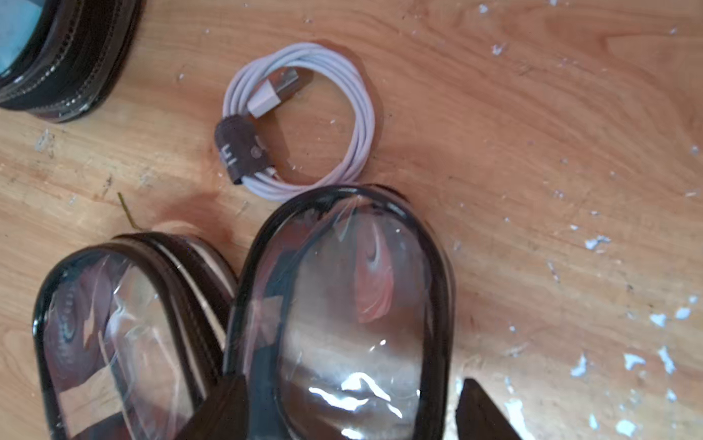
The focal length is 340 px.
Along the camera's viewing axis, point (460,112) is 13.5 centimeters out.
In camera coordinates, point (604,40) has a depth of 12.7 centimeters.
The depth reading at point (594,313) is 12.5 centimeters.
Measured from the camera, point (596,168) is 12.5 centimeters away.
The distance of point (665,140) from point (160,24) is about 22.3 centimeters.
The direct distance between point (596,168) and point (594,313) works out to 5.0 centimeters.
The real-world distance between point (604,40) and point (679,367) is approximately 11.4 centimeters.
